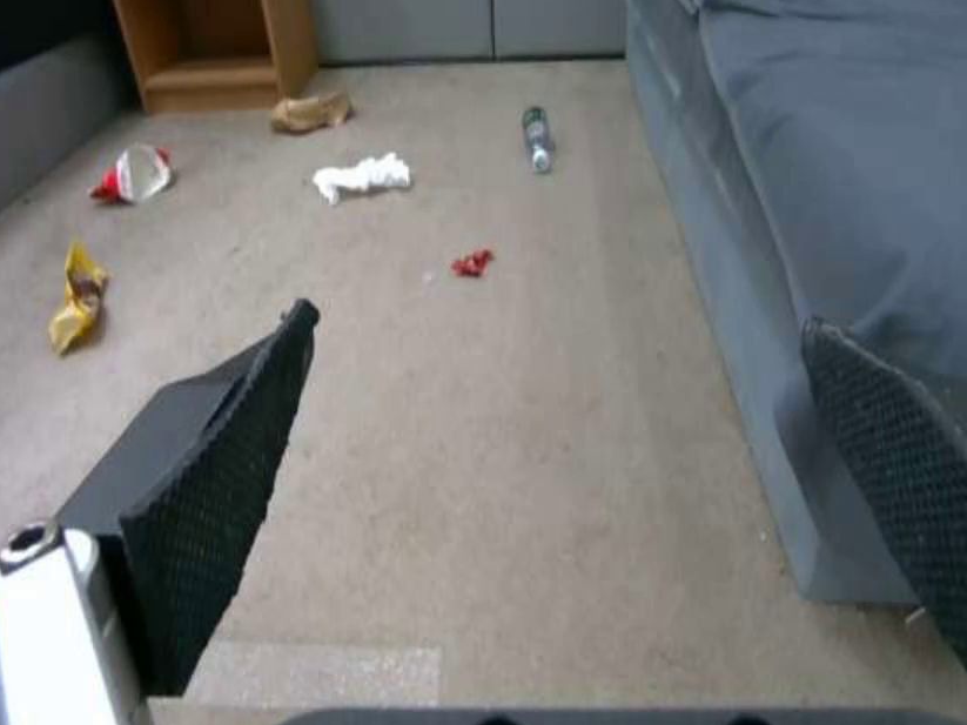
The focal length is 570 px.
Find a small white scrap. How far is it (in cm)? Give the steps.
Location: (376, 173)
Edge pixels: (318, 189), (408, 167)
Size in pixels = sqrt((408 - 318)^2 + (189 - 167)^2) = 93 px
Real size ≈ 18.5 cm
Distance from the camera = focal length * real size / size in pixels = 570 * 18.5 / 93 = 113.4 cm
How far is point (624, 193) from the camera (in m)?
1.130
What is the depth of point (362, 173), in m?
1.182
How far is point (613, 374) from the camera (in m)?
0.760
